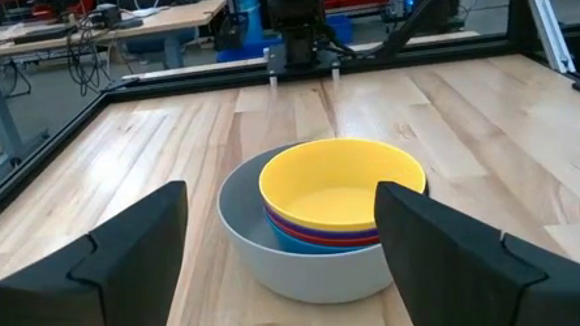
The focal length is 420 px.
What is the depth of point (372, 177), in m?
0.337
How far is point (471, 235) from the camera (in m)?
0.074
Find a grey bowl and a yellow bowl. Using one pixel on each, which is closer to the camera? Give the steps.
Grey bowl: at (336, 277), depth ≈ 26.0 cm
Yellow bowl: at (322, 177), depth ≈ 34.7 cm
Comparison: 26.0 < 34.7
Closer to the camera: grey bowl
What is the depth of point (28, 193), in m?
0.503
